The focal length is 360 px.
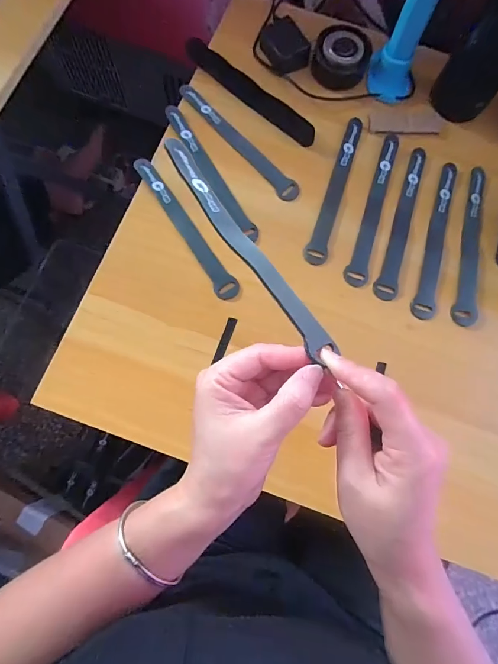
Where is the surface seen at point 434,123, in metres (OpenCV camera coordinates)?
(0.244, -0.275, 0.472)

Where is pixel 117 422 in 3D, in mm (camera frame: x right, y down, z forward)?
(-128, 89, 349)

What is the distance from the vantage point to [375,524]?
198 mm

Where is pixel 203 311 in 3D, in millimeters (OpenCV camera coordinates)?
(-51, -23, 402)

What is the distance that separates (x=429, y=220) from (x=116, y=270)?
0.36m

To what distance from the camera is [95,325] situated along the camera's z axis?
0.37 metres

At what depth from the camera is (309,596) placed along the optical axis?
1.073ft

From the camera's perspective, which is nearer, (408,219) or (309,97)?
(408,219)

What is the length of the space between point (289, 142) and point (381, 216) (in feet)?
0.49

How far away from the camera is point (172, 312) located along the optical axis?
15.61 inches

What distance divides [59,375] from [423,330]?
14.85 inches

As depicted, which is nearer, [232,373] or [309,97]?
[232,373]

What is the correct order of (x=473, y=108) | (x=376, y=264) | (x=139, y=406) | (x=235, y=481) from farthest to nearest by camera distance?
(x=473, y=108) → (x=376, y=264) → (x=139, y=406) → (x=235, y=481)

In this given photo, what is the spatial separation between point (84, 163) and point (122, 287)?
2.339 feet

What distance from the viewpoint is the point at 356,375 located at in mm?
199

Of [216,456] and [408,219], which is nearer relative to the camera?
[216,456]

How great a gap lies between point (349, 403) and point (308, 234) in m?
0.25

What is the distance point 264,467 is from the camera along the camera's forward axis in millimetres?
205

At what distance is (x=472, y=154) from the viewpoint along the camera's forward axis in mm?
460

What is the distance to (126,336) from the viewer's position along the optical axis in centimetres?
37.9

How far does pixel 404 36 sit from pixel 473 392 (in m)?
0.44

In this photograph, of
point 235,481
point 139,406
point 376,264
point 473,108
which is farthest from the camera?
point 473,108

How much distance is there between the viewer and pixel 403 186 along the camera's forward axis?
43.8 cm
